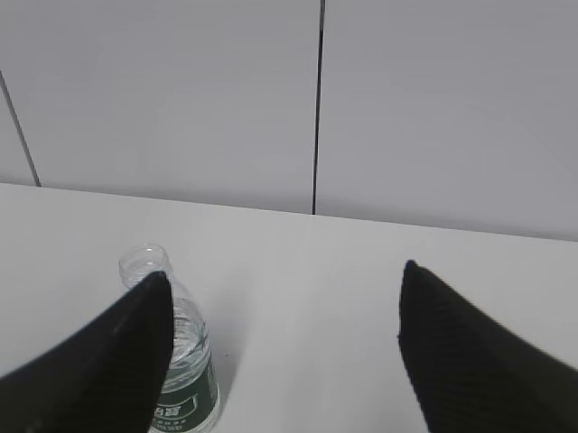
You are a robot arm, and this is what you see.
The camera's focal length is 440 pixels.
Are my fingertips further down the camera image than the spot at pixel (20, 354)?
No.

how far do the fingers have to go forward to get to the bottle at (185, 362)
0.131 m.

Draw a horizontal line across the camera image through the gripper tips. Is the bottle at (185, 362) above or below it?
Below.

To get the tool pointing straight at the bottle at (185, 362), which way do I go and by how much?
Left 0.066 m, then down 0.151 m.

